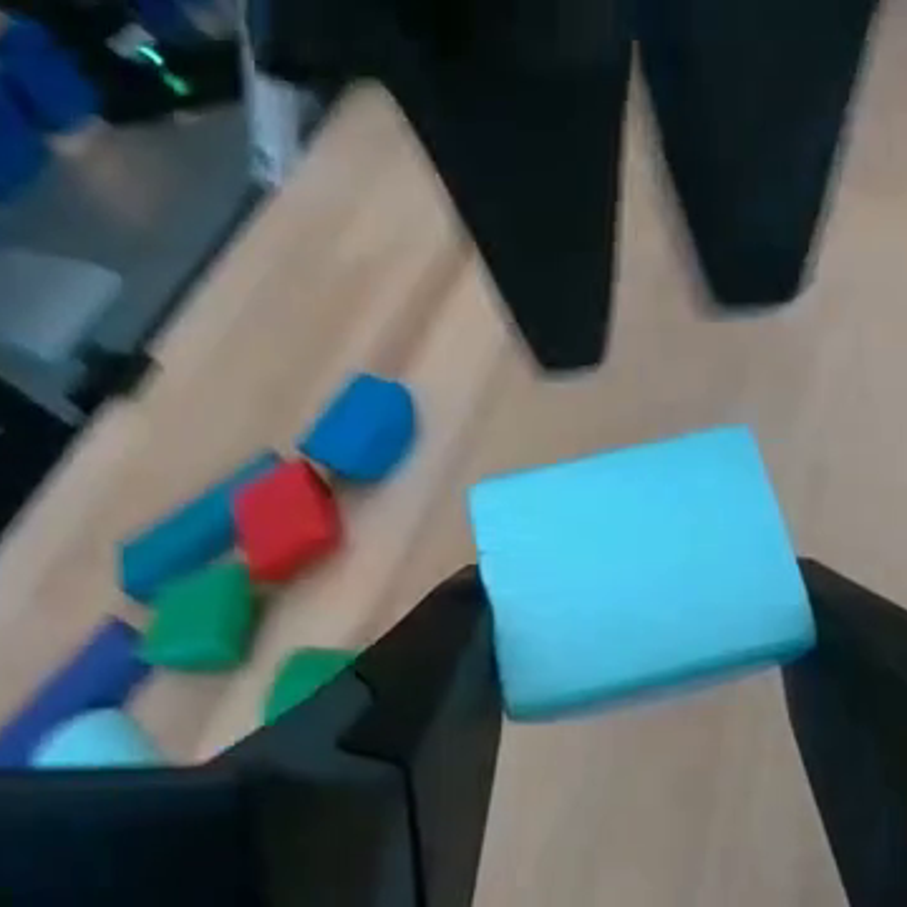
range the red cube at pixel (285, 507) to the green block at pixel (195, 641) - 2 inches
